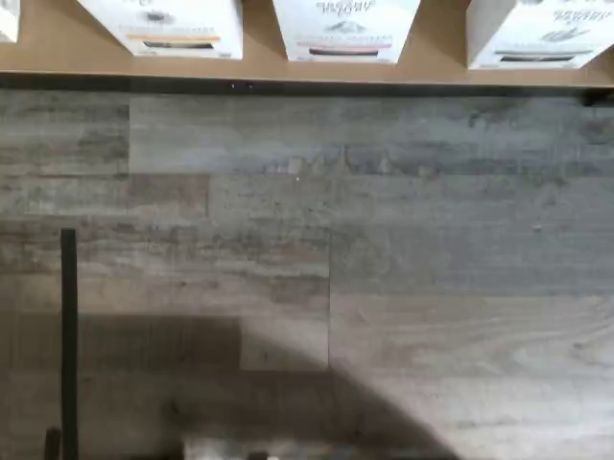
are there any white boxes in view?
yes, there are white boxes along the top.
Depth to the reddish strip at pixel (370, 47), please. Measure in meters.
0.575 meters.
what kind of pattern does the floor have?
it has a weathered wood-grain plank pattern.
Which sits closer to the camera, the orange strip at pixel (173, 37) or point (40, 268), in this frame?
The orange strip at pixel (173, 37).
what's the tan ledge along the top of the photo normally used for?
holding products on display
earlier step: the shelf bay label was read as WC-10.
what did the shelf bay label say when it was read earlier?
WC-10
